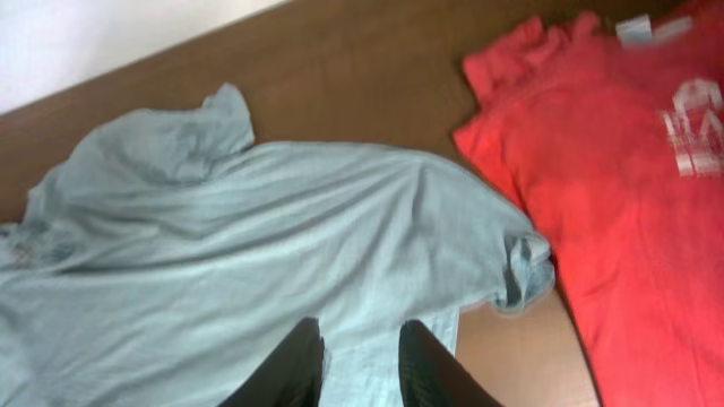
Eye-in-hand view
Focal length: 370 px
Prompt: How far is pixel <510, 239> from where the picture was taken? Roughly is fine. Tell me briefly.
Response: The distance from the camera to pixel <510, 239> is 40 centimetres.

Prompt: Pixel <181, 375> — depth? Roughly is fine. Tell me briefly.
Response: The depth of pixel <181, 375> is 42 centimetres.

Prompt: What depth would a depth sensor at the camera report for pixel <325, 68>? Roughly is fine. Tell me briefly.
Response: The picture puts pixel <325, 68> at a depth of 48 centimetres.

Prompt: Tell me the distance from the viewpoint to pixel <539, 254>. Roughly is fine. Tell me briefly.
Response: Pixel <539, 254> has a depth from the camera of 38 centimetres.

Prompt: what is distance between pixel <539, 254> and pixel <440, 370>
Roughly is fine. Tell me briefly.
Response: distance from pixel <539, 254> to pixel <440, 370> is roughly 36 centimetres

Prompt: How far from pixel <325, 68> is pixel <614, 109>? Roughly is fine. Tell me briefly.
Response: distance from pixel <614, 109> to pixel <325, 68> is roughly 34 centimetres

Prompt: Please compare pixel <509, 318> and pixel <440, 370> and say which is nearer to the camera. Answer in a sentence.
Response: Of pixel <440, 370> and pixel <509, 318>, the one nearer the lens is pixel <440, 370>.

